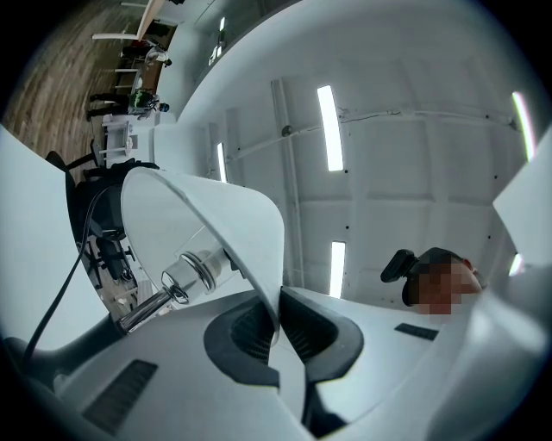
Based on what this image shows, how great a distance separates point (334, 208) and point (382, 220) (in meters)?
0.896

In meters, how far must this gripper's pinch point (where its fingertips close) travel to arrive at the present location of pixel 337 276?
2.044

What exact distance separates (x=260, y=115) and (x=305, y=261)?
3599mm

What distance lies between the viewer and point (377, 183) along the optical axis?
5.981 feet

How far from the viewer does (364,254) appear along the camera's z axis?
2.200m

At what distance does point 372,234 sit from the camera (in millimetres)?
2054

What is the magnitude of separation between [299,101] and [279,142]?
972 millimetres

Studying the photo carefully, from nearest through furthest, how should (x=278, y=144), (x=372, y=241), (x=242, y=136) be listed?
(x=372, y=241)
(x=278, y=144)
(x=242, y=136)

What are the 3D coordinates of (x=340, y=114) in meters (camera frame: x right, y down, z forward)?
(0.856, -1.483, 1.406)

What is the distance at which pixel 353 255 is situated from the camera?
2328mm

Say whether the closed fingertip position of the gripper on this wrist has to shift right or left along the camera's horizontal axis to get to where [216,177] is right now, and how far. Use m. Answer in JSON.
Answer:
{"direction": "left", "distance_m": 1.778}

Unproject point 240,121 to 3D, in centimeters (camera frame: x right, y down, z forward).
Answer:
(-101.5, -266.4, 289.9)

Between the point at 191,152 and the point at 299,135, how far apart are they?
3.149 metres

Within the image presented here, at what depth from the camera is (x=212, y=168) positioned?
3.369 m

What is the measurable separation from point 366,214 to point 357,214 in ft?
0.499

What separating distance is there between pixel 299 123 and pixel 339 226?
2154 millimetres

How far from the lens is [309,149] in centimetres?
229.8

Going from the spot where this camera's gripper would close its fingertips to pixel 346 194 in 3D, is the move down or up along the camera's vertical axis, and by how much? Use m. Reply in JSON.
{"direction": "up", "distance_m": 0.548}

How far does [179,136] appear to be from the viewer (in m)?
2.832

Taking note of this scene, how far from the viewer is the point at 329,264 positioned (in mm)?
2633

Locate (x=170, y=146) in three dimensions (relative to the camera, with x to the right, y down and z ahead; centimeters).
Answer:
(-298.2, -207.5, 269.5)

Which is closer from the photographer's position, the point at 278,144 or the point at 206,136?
the point at 278,144

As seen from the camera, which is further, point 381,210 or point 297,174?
point 297,174

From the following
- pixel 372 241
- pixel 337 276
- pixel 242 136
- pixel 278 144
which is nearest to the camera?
pixel 337 276

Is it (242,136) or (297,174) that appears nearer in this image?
(297,174)

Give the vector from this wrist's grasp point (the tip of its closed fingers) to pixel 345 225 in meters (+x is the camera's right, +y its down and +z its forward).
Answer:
(1.256, 0.014, 2.192)

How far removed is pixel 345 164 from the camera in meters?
2.031
